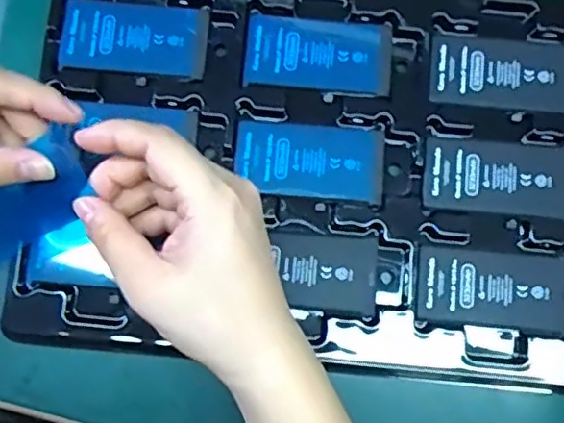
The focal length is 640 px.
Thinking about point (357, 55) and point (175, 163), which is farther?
point (357, 55)

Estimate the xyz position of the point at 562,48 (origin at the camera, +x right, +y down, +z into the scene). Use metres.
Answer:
(0.164, -0.096, 0.382)

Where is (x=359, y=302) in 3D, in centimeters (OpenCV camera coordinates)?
(4.3, 5.0, 35.7)

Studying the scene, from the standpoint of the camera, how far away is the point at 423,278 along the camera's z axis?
1.177 ft

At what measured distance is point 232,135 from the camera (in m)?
0.368

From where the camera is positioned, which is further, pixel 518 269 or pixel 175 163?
pixel 518 269

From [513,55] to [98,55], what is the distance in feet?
0.796

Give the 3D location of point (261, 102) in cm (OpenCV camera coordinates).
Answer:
(-1.2, -6.3, 37.2)

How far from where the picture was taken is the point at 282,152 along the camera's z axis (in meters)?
0.368

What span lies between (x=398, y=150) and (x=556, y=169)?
0.296 feet

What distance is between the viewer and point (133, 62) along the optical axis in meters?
0.372

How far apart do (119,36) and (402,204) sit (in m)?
0.191

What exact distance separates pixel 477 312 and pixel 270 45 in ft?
0.629

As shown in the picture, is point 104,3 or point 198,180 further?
point 104,3

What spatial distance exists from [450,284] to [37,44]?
0.279m

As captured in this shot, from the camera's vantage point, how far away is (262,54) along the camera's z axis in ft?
1.230

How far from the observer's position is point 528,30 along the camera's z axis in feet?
1.259

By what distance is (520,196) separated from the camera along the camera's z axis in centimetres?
36.8

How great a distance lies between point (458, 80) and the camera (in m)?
0.377

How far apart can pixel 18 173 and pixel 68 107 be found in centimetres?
4.0

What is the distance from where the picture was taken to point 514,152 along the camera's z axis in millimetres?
373
